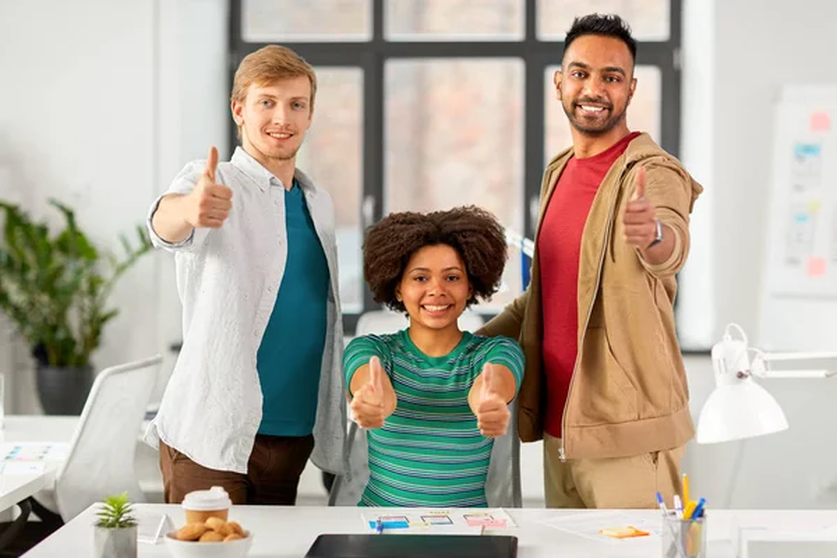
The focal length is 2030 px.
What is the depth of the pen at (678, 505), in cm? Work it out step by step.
Edge pixels: (678, 494), (678, 518)
Real size parallel to the image plane ≈ 3.9 cm
Size in the image = 518 − 494 = 24 px
Distance from the camera = focal length × real size ÷ size in the image = 2030 × 3.9 ÷ 24 = 329.9 cm
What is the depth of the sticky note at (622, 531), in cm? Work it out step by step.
Edge pixels: (601, 534), (646, 530)
Real size parallel to the image plane ≈ 7.9 cm
Size in the image = √((646 − 601)² + (534 − 530)²) = 45 px
Distance from the camera = focal length × real size ÷ size in the image = 2030 × 7.9 ÷ 45 = 356.4 cm
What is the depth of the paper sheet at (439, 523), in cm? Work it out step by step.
Edge pixels: (364, 521), (513, 521)
Real size parallel to the image plane ≈ 26.6 cm
Size in the image = 513 − 364 = 149 px
Distance from the camera = focal length × real size ÷ size in the image = 2030 × 26.6 ÷ 149 = 362.4 cm
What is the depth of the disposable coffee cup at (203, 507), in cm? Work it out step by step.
Edge pixels: (181, 504), (231, 504)
Real size parallel to the image plane ≈ 8.3 cm
Size in the image = 231 − 181 = 50 px
Distance from the camera = focal length × real size ÷ size in the image = 2030 × 8.3 ÷ 50 = 337.0 cm
